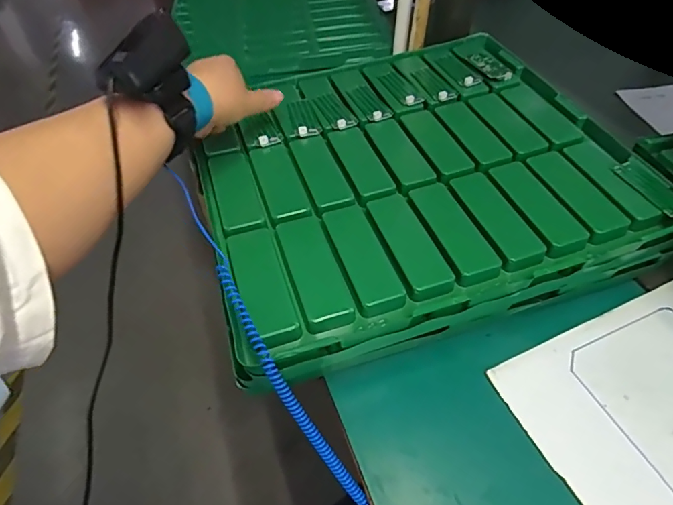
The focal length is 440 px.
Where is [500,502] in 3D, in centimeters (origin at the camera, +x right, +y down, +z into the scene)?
(11.0, 16.8, 28.7)

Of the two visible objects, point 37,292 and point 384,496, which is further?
point 384,496

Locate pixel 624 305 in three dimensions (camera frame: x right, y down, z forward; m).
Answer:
(0.256, 0.047, 0.380)

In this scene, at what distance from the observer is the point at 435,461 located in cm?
31.5

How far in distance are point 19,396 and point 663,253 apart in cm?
137.7

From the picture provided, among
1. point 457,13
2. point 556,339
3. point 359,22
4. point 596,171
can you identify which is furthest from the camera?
point 359,22

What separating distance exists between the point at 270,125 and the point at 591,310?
360 mm

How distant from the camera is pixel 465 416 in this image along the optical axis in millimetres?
333

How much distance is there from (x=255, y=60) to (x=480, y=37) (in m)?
0.33

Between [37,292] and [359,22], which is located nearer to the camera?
[37,292]

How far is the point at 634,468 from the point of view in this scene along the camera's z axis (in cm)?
29.2

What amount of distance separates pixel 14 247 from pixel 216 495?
0.81 metres

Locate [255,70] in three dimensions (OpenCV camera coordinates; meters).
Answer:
(-0.119, -0.270, 0.678)

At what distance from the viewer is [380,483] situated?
11.98 inches

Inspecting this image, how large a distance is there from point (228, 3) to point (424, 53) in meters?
0.43

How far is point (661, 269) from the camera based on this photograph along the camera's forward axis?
400mm

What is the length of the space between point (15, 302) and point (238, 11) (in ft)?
2.31

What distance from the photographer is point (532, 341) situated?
1.186 ft

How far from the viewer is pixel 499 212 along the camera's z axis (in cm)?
38.8

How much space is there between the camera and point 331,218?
39.5 centimetres

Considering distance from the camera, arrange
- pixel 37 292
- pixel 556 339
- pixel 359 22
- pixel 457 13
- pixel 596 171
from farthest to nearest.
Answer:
pixel 359 22 → pixel 457 13 → pixel 596 171 → pixel 556 339 → pixel 37 292

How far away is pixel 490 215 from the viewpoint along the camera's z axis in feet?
1.26

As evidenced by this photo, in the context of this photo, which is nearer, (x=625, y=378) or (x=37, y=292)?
(x=37, y=292)
